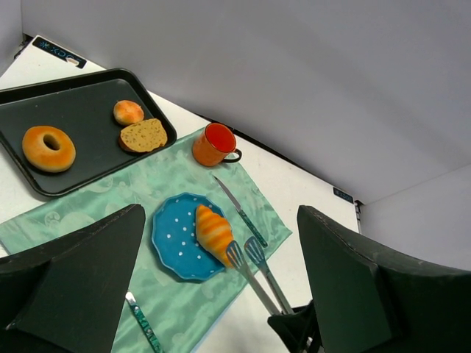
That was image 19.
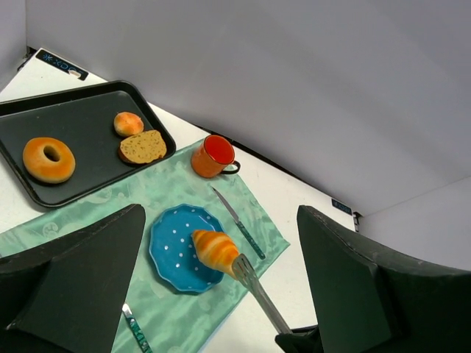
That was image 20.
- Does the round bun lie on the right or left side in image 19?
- left
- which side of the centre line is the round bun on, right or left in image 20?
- left
